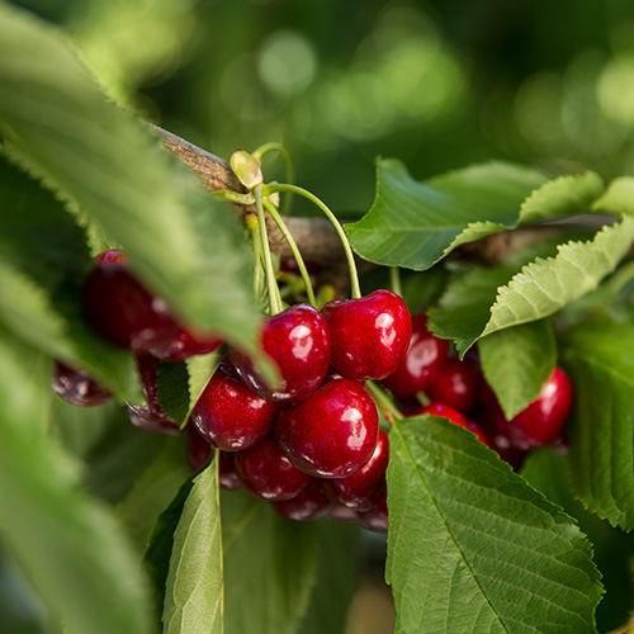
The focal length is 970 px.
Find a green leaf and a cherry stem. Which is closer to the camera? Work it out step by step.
Green leaf: pixel (438, 212), depth ≈ 31.5 cm
Cherry stem: pixel (268, 256), depth ≈ 25.9 cm
Depths: 25.9 < 31.5
Closer: cherry stem
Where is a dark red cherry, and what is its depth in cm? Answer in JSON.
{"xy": [126, 307], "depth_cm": 21.7}
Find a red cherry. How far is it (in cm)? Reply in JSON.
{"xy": [289, 354], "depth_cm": 24.5}
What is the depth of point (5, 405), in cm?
18.3
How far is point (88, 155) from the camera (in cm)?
18.8
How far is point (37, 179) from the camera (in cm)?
22.4
